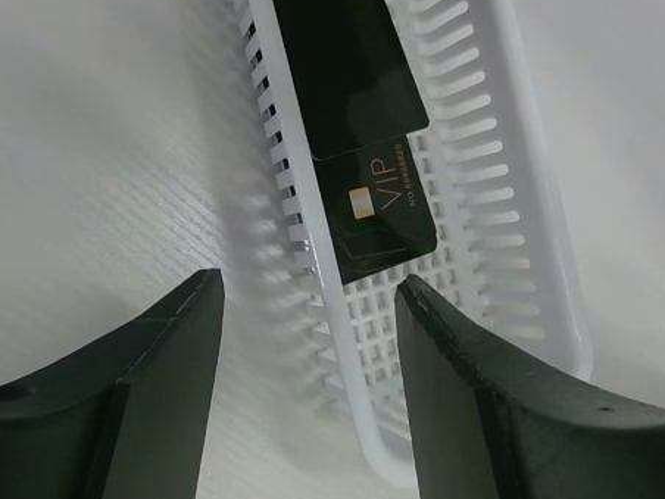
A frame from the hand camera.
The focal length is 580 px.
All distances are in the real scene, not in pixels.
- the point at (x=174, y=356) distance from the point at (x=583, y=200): 245 mm
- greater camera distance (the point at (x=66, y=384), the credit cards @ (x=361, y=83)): the credit cards @ (x=361, y=83)
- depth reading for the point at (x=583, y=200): 289 mm
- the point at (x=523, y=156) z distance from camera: 246 mm
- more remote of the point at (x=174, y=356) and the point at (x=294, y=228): the point at (x=294, y=228)
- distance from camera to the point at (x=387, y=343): 229 mm
